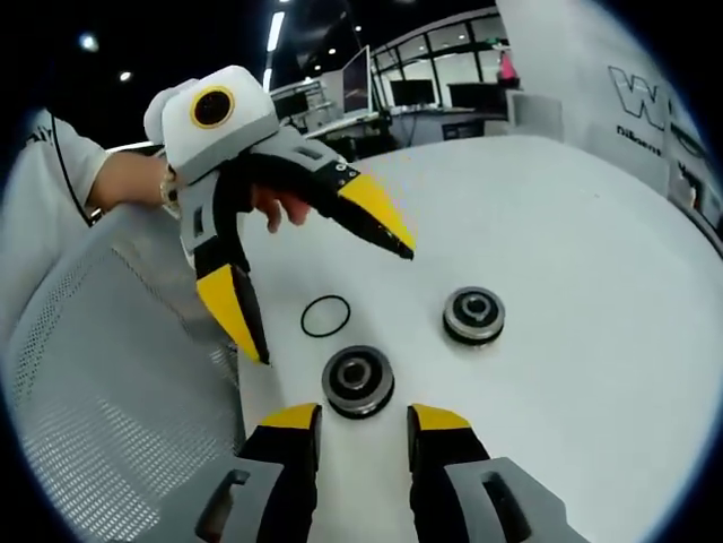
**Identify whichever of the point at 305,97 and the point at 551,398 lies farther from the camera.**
the point at 305,97

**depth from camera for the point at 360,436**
approximately 11.9 cm

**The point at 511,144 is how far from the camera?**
approximately 53.3 cm

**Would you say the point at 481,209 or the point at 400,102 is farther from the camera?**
the point at 400,102

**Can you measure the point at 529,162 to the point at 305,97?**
approximately 361.6 cm

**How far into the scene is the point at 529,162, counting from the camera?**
approximately 39.0 cm

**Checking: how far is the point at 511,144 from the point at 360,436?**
approximately 81.4 cm

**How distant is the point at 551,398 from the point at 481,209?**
approximately 23.5 cm

